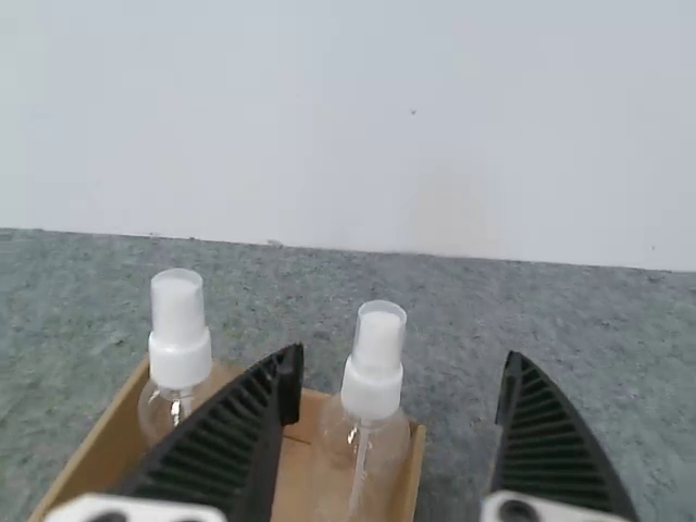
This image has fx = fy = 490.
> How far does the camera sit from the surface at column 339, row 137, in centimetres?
48.9 cm
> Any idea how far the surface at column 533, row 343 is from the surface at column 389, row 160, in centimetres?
22.7 cm
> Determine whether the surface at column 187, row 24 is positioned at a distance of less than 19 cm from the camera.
no
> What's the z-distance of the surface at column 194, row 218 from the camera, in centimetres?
54.6 cm
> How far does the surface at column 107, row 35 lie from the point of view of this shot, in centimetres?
43.2 cm
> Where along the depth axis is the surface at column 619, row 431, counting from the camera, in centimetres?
39.7 cm
